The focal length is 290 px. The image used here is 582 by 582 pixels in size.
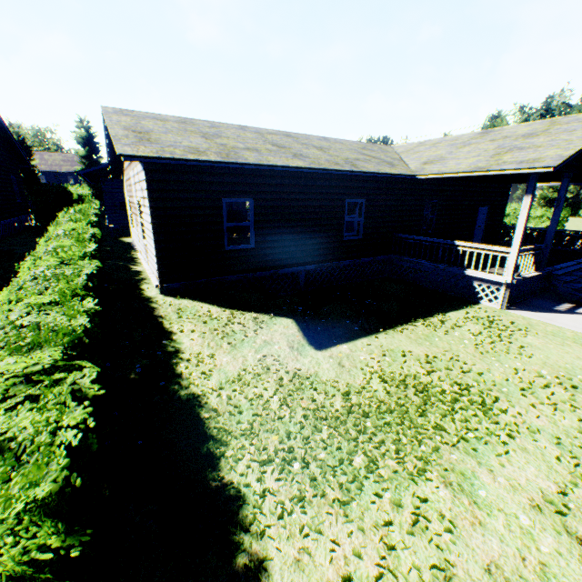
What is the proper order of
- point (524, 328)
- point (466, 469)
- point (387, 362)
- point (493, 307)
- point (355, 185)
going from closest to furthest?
point (466, 469) → point (387, 362) → point (524, 328) → point (493, 307) → point (355, 185)

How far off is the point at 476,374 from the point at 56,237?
1152 centimetres

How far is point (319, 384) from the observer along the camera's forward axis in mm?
5891

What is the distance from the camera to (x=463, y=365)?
6582 millimetres

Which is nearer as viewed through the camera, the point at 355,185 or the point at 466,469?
the point at 466,469

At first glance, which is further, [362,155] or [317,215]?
[362,155]

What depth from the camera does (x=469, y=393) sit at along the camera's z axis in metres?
5.66

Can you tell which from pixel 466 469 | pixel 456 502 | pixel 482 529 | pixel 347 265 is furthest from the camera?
pixel 347 265

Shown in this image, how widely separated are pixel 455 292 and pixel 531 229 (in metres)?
12.0

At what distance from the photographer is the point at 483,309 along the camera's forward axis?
9.98 m

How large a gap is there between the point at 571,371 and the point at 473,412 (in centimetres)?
325

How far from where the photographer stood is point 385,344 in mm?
7473

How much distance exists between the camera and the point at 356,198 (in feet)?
38.4

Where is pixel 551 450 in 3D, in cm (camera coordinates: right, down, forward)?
(395, 242, 441)

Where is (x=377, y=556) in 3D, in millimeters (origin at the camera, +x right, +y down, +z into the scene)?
(920, 2819, 3084)

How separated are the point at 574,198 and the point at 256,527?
99.4 metres

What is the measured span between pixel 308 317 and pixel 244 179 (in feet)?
15.7

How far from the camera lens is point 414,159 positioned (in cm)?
1352

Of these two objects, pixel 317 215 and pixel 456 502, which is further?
pixel 317 215

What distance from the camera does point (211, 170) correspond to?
8594 millimetres

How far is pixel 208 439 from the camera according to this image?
4.50 m

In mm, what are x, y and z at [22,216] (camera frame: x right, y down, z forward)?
(-17372, -4791, 18812)

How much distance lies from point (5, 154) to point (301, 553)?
25.8 m
